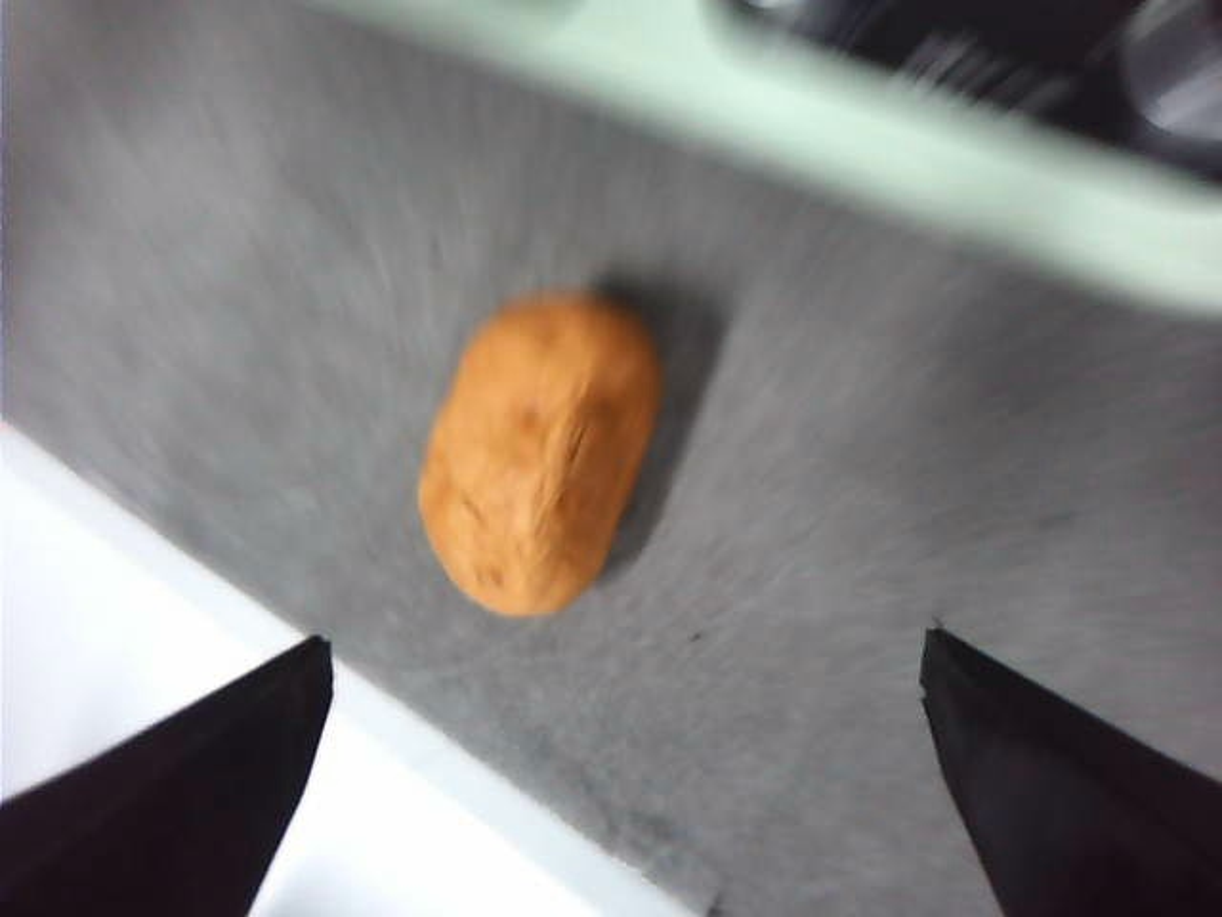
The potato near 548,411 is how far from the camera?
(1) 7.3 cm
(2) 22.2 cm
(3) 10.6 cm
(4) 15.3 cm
(2) 22.2 cm
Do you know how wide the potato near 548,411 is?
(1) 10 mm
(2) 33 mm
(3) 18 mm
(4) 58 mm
(4) 58 mm
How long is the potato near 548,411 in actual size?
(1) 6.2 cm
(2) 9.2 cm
(2) 9.2 cm
